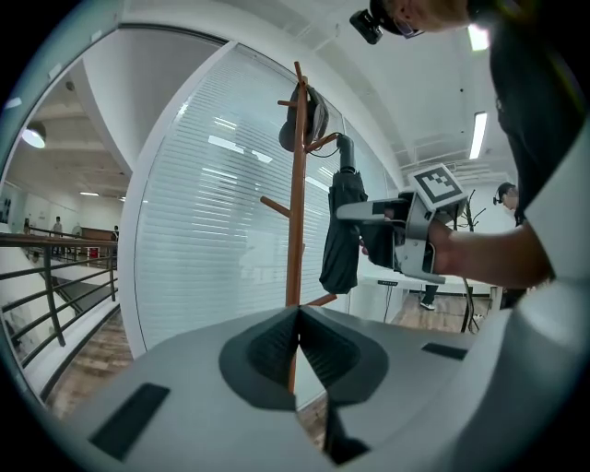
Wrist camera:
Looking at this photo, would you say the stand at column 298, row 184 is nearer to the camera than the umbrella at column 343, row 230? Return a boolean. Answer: false
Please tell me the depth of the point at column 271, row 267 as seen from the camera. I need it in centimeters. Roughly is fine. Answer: 55 centimeters
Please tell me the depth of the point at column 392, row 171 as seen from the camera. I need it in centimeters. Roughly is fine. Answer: 213 centimeters
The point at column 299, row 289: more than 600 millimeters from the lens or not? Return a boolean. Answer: false
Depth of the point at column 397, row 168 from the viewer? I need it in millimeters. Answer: 2632 millimeters
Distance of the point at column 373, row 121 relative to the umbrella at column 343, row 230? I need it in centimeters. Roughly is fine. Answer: 292 centimeters
